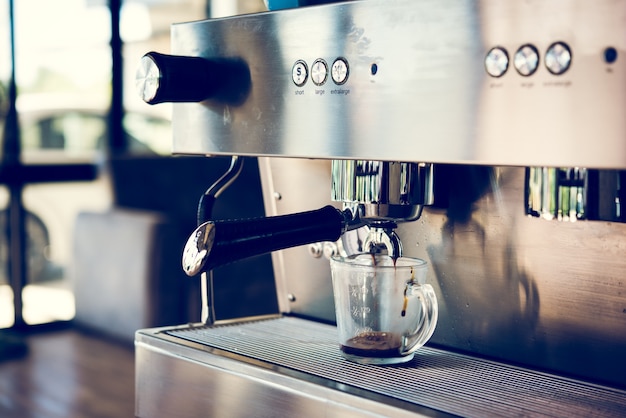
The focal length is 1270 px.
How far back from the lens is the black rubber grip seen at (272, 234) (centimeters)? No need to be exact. 86 centimeters
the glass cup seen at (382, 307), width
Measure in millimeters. 81 millimeters
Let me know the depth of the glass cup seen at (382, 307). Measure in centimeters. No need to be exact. 90 centimeters
